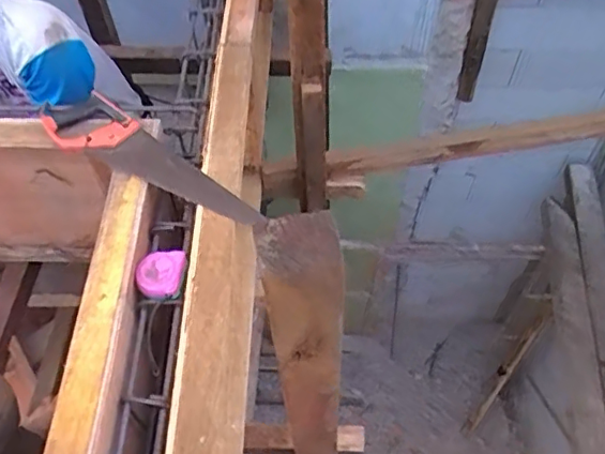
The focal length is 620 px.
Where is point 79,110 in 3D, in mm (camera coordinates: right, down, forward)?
(-414, -216, 1150)

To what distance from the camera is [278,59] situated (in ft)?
5.82

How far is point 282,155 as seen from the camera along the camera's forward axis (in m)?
1.96

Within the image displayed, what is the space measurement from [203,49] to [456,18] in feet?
3.17

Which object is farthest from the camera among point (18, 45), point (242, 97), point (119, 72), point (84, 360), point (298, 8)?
point (119, 72)

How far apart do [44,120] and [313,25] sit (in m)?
0.50

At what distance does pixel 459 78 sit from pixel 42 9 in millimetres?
1414

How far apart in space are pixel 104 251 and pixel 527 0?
1597 millimetres

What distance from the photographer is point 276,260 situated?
1.611ft

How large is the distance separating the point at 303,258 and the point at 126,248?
1.879ft

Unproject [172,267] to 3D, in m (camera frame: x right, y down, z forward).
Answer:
(-0.207, 0.064, 0.985)

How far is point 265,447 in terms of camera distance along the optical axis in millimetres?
1191

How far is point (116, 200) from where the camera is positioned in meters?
1.02

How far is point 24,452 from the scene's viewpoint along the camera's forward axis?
1149mm

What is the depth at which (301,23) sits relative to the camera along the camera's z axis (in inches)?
42.94

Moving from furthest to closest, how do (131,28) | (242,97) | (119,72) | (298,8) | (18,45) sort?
(131,28) > (119,72) > (18,45) > (242,97) > (298,8)

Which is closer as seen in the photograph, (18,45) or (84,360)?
(84,360)

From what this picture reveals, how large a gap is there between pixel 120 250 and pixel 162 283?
8.6 cm

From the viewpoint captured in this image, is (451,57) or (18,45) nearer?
(18,45)

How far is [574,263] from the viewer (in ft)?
7.71

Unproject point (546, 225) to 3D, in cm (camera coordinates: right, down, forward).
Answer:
(97.8, -0.6, 247.4)

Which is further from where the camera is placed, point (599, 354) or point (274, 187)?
point (599, 354)

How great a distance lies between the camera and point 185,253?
0.99m
